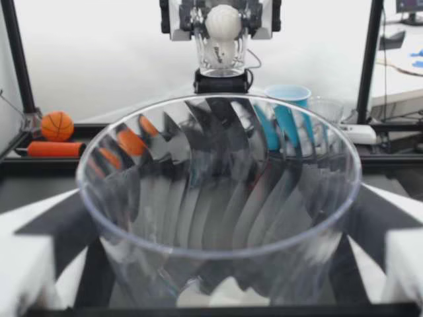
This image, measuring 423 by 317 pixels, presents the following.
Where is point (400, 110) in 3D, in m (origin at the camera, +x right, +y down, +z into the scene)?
(0.442, -0.115, 1.060)

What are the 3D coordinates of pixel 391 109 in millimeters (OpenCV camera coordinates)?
(415, -115, 1047)

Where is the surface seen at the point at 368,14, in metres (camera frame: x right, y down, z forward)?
(0.308, -0.305, 0.902)

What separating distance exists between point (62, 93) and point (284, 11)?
1.764 ft

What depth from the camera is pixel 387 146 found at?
0.886 metres

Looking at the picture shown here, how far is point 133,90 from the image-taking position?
3.419ft

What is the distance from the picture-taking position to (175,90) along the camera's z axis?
3.569 ft

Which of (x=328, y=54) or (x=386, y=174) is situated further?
(x=328, y=54)

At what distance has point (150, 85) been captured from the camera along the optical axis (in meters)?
1.054

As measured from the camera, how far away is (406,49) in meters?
1.437

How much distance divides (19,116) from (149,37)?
341 millimetres

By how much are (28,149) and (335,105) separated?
609 mm

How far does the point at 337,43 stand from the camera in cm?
95.0

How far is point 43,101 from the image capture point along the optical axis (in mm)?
959

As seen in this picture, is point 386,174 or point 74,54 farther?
point 74,54

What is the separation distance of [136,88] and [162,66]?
8.5 centimetres

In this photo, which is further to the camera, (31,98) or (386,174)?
(31,98)

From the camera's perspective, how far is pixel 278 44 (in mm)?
973

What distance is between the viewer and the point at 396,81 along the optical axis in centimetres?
113.4

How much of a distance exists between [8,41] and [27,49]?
48 mm

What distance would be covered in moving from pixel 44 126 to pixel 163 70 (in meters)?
0.319
